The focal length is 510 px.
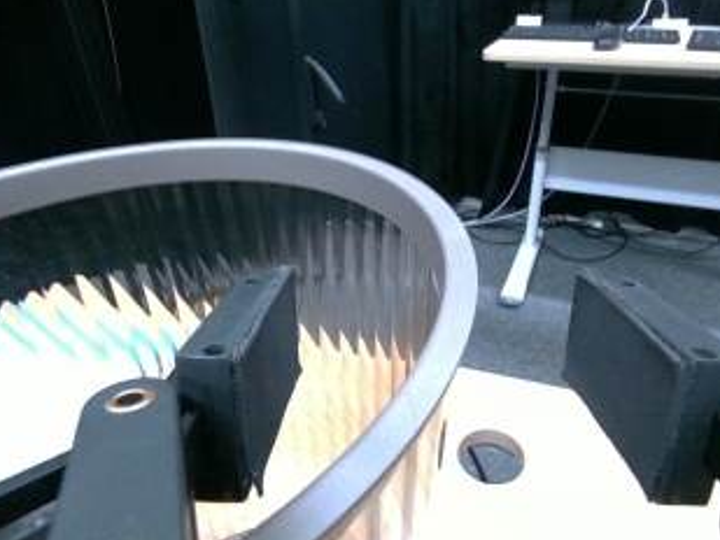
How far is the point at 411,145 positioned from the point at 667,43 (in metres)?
1.031

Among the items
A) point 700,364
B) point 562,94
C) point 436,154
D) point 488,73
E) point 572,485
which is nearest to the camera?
point 700,364

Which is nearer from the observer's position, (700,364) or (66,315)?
(700,364)

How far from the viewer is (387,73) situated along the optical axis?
1828mm

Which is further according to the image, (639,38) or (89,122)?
(89,122)

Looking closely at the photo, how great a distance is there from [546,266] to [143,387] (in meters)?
1.763

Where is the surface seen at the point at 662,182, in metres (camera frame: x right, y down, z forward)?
(0.939, -0.271, 1.506)

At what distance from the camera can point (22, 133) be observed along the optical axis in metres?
1.288

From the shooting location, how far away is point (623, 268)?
1661 mm

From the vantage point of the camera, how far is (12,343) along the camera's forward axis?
22.8 cm

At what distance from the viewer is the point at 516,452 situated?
1.217 ft

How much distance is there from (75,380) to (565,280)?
1.604 meters

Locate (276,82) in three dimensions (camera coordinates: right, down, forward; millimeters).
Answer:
(-225, -510, 1385)

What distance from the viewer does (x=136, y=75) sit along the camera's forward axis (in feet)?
4.367

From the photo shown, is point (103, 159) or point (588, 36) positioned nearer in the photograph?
point (103, 159)

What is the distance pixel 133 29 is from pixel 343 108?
613mm

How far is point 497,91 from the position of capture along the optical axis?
5.870 feet

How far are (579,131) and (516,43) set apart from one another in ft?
1.714

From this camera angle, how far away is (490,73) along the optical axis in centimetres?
177.4

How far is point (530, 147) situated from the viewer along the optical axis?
1.763 m

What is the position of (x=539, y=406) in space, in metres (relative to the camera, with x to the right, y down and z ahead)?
(0.147, 0.112, 0.406)

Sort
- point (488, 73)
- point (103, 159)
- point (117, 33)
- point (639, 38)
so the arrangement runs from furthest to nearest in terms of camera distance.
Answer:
point (488, 73) > point (117, 33) > point (639, 38) > point (103, 159)

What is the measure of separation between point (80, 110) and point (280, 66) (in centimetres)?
52.1
